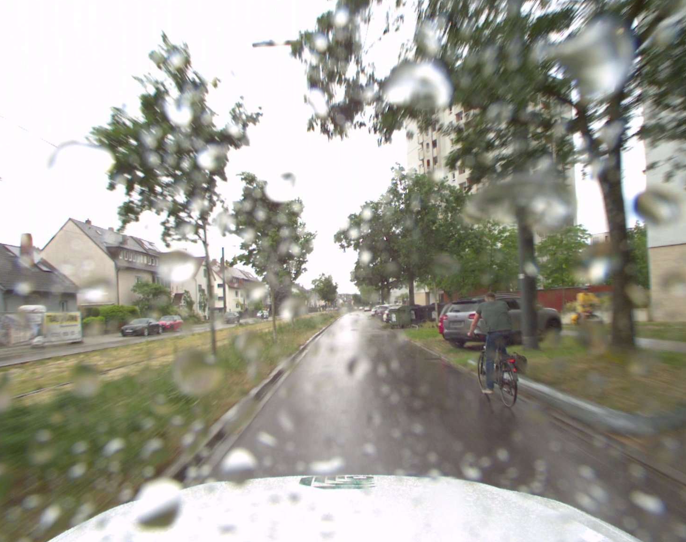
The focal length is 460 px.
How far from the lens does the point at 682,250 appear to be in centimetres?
1827

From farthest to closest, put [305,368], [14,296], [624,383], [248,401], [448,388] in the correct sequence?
[14,296], [305,368], [448,388], [248,401], [624,383]

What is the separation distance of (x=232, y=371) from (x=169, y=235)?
295 cm

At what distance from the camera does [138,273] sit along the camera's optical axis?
5305 centimetres

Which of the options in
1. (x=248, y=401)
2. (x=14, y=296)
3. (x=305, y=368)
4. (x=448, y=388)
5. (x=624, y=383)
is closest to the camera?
(x=624, y=383)

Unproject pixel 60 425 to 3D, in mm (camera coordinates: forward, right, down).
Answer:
(4772, -3086, 1668)

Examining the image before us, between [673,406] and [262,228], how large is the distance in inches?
521

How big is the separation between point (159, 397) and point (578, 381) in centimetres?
614

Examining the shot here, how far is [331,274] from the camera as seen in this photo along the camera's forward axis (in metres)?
58.6

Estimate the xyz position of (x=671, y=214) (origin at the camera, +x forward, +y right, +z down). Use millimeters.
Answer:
(18607, 12938, -2146)

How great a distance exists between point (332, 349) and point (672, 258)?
1408 cm

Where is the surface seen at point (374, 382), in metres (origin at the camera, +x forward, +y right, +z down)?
(8.75, 0.59, 2.15)

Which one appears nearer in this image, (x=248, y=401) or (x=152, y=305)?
(x=248, y=401)

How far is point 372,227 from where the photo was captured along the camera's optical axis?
28621 millimetres

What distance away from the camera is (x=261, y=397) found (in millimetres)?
7617

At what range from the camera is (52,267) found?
4796 centimetres

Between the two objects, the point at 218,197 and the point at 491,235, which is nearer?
the point at 218,197

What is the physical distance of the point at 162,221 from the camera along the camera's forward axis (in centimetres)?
868

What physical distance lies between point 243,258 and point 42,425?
13.3 metres

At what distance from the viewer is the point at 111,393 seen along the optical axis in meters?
6.25

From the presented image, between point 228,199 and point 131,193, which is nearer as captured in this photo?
point 131,193

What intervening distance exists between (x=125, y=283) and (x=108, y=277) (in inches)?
108

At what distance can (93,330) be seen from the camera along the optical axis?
3492 centimetres
